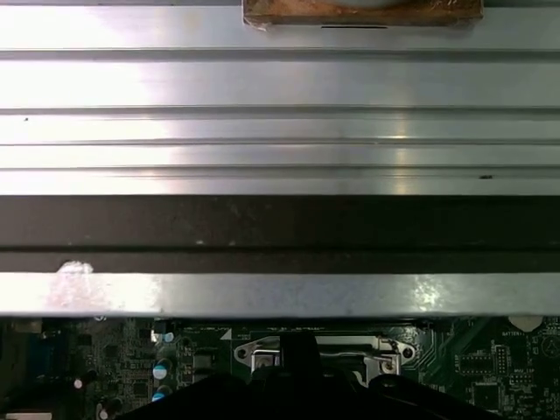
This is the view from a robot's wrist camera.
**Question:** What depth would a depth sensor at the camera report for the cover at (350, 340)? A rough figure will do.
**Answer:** about 0.19 meters

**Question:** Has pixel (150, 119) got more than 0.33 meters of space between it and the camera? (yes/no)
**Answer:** no

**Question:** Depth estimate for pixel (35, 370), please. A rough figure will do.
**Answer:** about 0.19 meters

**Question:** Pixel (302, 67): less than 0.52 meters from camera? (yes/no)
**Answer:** yes

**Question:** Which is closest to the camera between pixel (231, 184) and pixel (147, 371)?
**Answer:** pixel (147, 371)

